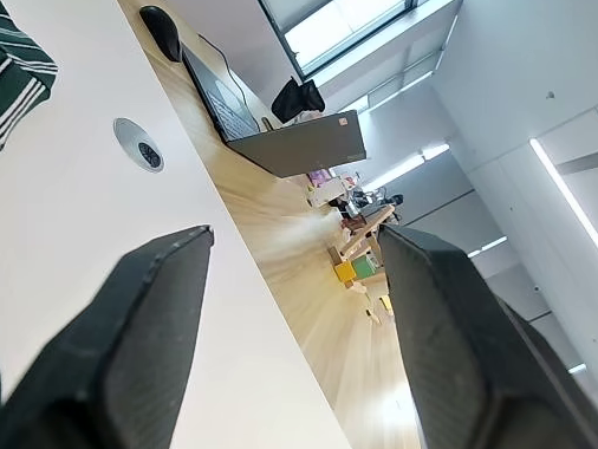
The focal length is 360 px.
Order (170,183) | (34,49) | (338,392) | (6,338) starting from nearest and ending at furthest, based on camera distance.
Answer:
(6,338)
(34,49)
(170,183)
(338,392)

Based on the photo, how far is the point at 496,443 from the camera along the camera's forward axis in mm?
56

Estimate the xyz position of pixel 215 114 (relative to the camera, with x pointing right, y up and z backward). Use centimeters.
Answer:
(-14.6, 19.3, -62.1)

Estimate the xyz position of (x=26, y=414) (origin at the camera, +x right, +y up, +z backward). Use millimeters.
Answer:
(-37, -26, -47)

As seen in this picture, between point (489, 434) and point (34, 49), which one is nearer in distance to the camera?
point (489, 434)

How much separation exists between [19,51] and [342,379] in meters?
0.52

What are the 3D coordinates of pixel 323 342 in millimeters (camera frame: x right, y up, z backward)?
(36, -177, -541)

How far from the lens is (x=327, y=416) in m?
0.41

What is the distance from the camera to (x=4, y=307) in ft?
0.49

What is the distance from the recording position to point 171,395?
0.251 feet

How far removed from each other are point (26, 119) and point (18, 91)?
0.02 meters

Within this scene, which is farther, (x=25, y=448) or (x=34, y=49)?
(x=34, y=49)

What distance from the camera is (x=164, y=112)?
0.42 meters

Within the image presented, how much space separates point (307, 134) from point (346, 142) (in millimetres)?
118

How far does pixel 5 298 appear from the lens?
0.501ft

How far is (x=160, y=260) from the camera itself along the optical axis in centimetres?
7.3

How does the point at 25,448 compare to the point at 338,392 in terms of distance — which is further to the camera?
the point at 338,392

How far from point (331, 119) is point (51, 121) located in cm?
49.7

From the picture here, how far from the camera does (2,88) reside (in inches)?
8.00

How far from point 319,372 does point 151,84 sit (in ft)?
1.38

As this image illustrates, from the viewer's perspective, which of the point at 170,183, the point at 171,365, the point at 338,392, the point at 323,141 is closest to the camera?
the point at 171,365

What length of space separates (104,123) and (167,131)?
0.11 metres

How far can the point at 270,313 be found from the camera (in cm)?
40.6
